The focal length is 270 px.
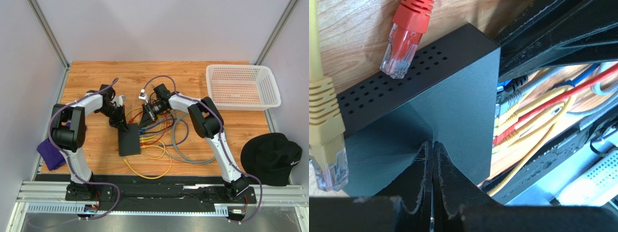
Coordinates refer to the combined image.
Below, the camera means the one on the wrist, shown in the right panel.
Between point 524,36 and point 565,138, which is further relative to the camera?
point 565,138

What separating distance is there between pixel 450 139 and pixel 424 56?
0.054 metres

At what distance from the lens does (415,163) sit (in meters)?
0.107

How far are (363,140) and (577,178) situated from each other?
3.034ft

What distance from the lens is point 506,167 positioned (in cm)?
37.4

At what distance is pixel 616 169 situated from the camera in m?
0.884

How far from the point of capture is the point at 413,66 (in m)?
0.126

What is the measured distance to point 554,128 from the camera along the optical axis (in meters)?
0.362

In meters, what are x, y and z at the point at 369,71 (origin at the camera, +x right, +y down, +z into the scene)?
(-0.045, -0.021, 0.122)

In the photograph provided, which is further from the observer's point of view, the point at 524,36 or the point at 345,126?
the point at 524,36

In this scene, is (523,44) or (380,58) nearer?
(380,58)

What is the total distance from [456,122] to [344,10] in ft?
0.265

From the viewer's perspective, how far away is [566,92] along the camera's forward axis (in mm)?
274

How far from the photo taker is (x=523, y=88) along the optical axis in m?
0.212

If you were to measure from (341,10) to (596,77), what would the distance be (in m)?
0.266

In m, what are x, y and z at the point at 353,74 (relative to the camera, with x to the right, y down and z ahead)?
(-0.051, -0.019, 0.118)

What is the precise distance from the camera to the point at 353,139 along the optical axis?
0.109 metres
